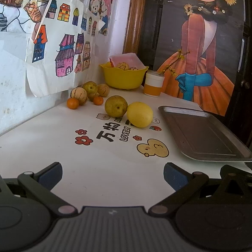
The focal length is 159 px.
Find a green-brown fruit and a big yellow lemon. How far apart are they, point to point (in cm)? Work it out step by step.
Green-brown fruit: pixel (116, 106), depth ≈ 37.2 cm
Big yellow lemon: pixel (140, 114), depth ≈ 33.8 cm
Offset in the image plane ≈ 5.5 cm
Depth offset = 37.2 − 33.8 = 3.4 cm
Straight-line distance = √(offset in the image plane² + depth offset²) = √(5.5² + 3.4²) = 6.5 cm
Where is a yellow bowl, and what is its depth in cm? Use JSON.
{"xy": [122, 77], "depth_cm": 62.5}
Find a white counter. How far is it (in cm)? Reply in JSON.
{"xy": [69, 169], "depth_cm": 20.0}
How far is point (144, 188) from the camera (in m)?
0.19
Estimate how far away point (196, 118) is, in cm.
47.7
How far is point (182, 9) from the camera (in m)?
0.75
